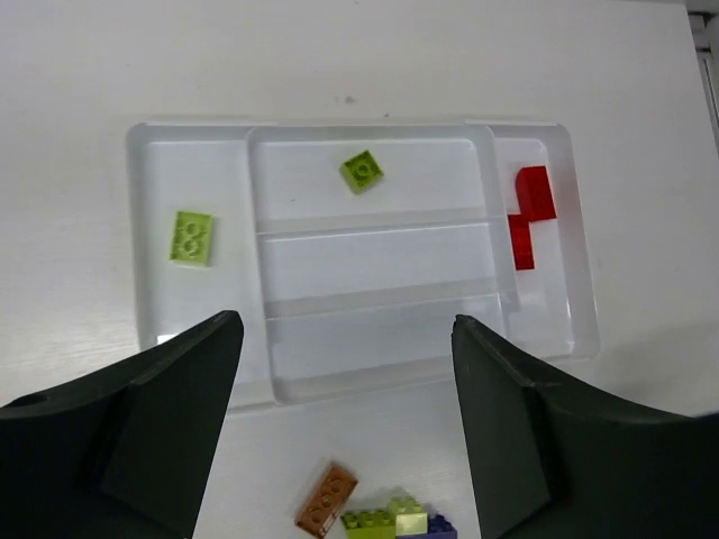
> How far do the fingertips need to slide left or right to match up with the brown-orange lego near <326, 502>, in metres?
left: 0.026
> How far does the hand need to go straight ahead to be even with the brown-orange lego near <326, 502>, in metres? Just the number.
0.016
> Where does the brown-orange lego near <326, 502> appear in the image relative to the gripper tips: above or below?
below
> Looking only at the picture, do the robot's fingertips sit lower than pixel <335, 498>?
no
